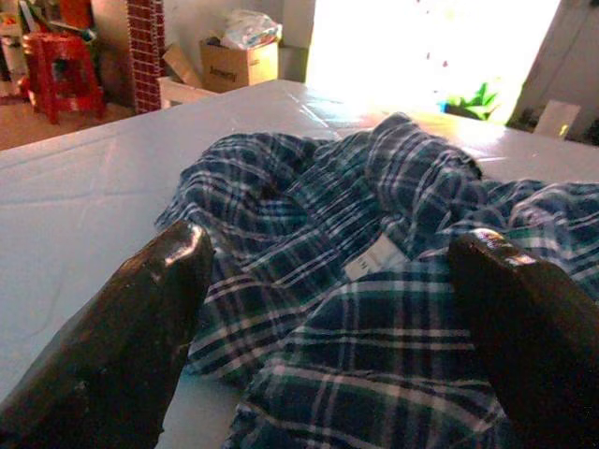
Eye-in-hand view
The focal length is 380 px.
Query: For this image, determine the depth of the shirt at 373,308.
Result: 11 cm
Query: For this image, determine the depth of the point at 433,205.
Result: 17 cm
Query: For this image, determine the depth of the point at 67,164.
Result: 28 cm
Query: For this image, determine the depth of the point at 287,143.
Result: 26 cm
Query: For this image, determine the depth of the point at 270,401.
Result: 10 cm
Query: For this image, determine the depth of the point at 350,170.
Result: 23 cm
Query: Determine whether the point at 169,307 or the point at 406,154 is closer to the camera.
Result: the point at 169,307
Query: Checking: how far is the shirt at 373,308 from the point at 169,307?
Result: 6 cm
